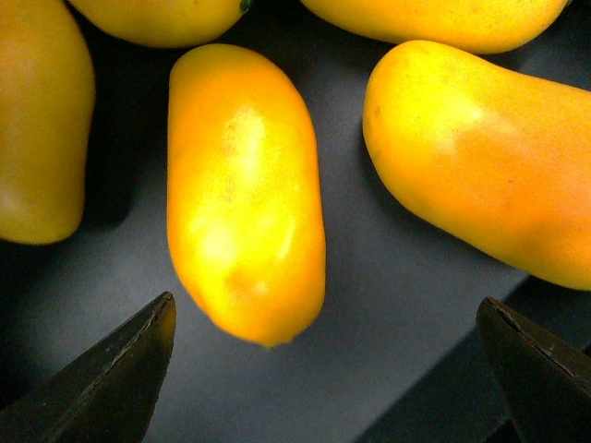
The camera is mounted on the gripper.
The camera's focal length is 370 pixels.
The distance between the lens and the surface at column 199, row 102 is 12.4 cm.
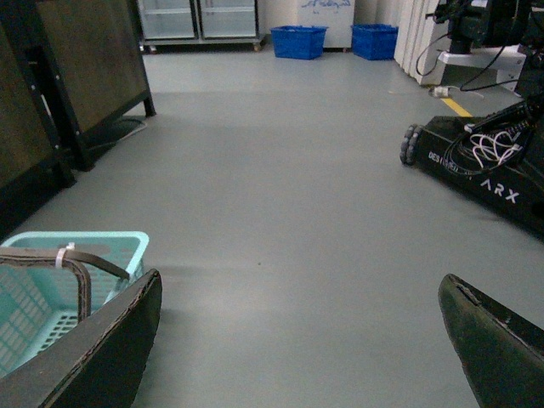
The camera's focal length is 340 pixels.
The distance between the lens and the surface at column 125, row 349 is 7.8 cm.
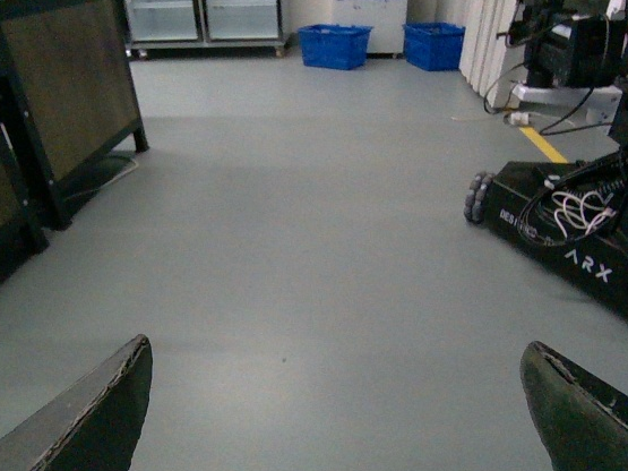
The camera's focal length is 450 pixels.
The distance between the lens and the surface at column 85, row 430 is 7.0 cm.
